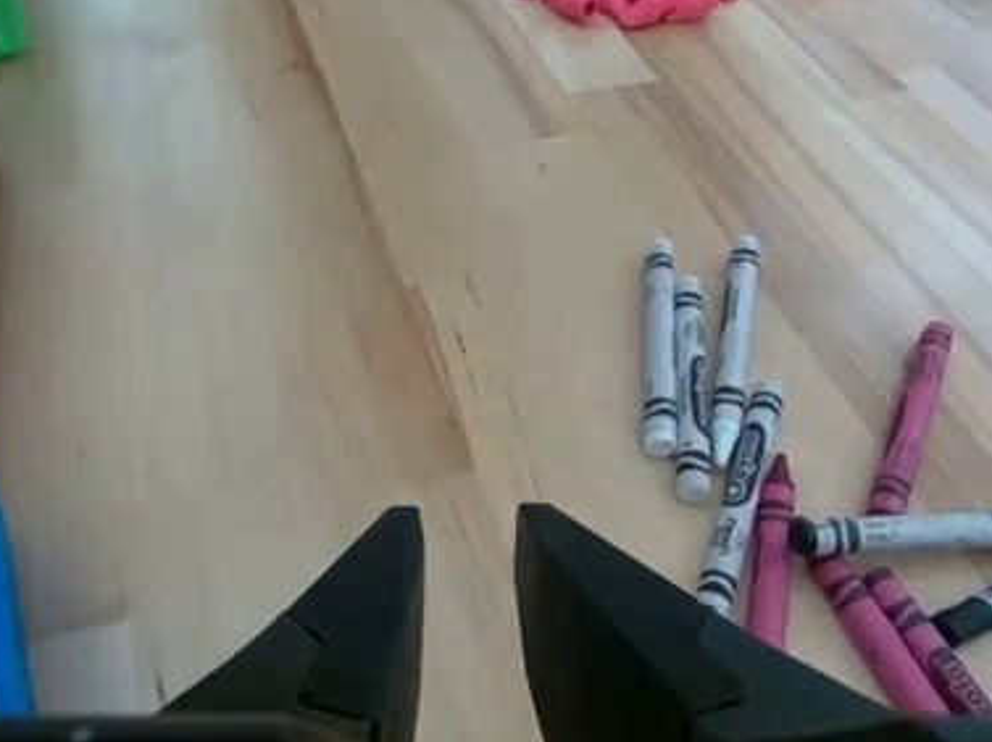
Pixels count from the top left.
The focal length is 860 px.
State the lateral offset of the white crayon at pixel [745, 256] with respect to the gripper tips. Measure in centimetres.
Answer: right by 10.1 cm
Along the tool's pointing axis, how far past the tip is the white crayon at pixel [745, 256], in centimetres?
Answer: 17.6 cm
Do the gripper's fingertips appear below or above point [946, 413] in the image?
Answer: below
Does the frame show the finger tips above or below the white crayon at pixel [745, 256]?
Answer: below
